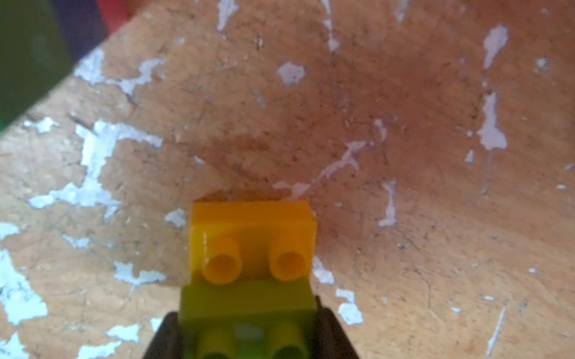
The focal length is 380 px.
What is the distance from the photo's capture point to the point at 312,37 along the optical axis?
3.38 inches

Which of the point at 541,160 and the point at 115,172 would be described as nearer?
the point at 115,172

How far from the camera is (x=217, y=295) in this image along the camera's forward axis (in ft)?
0.30

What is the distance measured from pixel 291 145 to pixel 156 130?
3.4 centimetres

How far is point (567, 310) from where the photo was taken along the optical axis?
0.490 ft

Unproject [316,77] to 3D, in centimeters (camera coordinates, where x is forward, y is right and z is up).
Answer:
(9.1, 0.7, 2.3)

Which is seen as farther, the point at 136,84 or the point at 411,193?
the point at 411,193

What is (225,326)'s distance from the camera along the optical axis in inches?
3.51

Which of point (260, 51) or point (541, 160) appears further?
point (541, 160)

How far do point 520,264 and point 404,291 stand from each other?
3.8 cm

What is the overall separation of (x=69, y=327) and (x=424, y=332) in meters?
0.11

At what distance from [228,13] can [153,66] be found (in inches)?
0.80

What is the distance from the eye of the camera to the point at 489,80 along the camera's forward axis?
10.1 centimetres

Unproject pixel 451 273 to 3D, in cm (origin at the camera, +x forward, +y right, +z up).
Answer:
(13.0, 5.0, -2.6)

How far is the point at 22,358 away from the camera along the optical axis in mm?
112

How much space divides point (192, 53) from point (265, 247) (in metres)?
0.05

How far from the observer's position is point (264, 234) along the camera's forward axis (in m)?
0.09

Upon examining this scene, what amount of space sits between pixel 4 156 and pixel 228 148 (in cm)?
5.3

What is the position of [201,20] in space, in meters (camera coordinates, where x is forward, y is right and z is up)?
(0.079, -0.019, 0.033)

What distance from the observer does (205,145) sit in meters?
0.09

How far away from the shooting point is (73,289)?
10.5 cm
